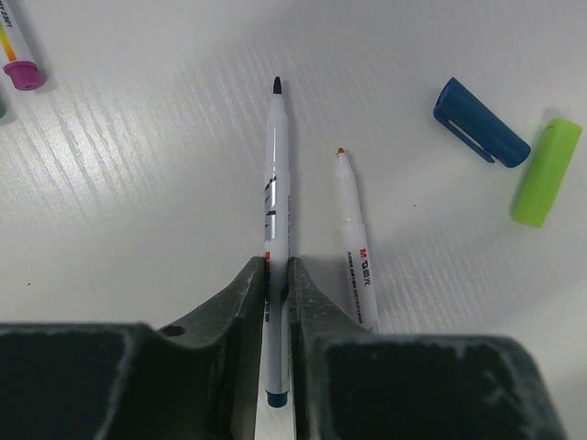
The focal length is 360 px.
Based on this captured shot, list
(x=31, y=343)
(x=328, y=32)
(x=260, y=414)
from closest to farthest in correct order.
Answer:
(x=31, y=343) < (x=328, y=32) < (x=260, y=414)

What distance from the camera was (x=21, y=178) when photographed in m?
0.145

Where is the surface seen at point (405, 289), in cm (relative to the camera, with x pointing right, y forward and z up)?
(4.8, 15.3, -2.8)

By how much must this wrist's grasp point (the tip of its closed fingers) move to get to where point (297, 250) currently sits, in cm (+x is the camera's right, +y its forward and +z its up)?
(0.1, -0.1, 0.7)

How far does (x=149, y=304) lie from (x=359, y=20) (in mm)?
143

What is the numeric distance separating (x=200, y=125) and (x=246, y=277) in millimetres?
65

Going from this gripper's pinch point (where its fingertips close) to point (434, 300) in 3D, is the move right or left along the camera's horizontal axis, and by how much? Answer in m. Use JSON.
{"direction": "right", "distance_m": 0.060}

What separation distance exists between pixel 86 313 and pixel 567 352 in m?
0.212

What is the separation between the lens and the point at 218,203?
14.7 centimetres

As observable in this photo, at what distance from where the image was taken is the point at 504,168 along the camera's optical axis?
14.5 centimetres

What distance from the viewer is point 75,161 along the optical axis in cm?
14.4

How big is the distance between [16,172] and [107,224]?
4.2 cm

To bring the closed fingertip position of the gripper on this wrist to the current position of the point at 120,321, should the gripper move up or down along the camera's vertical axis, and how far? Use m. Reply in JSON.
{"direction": "down", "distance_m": 0.024}

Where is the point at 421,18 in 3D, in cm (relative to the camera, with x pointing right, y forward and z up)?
(4.9, 13.6, 7.8)

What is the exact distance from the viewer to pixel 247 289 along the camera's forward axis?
0.105 m

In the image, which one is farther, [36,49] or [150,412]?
[36,49]

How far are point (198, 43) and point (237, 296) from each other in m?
0.099

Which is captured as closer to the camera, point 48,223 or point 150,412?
point 150,412

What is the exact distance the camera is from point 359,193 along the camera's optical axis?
0.146m

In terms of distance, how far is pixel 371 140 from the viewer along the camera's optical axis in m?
0.143

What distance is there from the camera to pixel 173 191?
0.479 ft

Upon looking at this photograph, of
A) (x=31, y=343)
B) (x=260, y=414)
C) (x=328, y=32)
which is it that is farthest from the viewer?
(x=260, y=414)

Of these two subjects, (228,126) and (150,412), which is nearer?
(150,412)

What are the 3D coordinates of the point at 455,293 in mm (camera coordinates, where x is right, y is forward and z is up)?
(70, 153, -31)

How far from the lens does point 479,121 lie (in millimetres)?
134

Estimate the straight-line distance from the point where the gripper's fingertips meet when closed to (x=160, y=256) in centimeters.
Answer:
5.7
